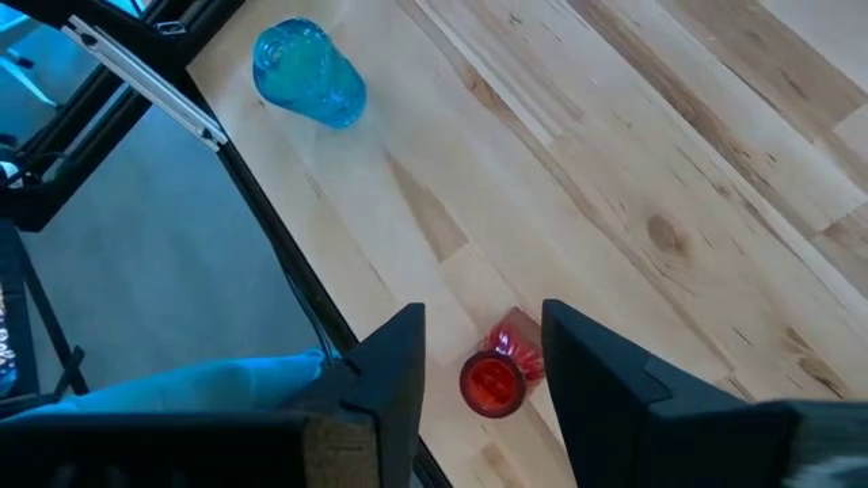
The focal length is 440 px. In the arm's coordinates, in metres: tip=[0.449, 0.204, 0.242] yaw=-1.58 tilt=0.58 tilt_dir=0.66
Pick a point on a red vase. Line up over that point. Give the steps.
Red vase: at (491, 382)
Spot straight below the gripper: (576, 294)
Gap right in the image: about -0.037 m
Gap up in the image: about -0.047 m
Image right, in the arm's axes = (cos(yaw), sin(yaw)) = (cos(-1.58), sin(-1.58)) = (-0.009, -1.000)
Image up, in the arm's axes = (-sin(yaw), cos(yaw)) = (1.000, -0.009)
Move = gap right * image right + gap up * image up = -0.037 * (-0.009, -1.000) + (-0.047) * (1.000, -0.009) = (-0.047, 0.037) m
Target = tip + move = (0.449, 0.204) + (-0.047, 0.037) = (0.402, 0.241) m
Length of the move = sqrt((-0.047)^2 + 0.037^2) = 0.060 m
Already lined up (within 0.02 m)? 0.060 >= 0.02, so no
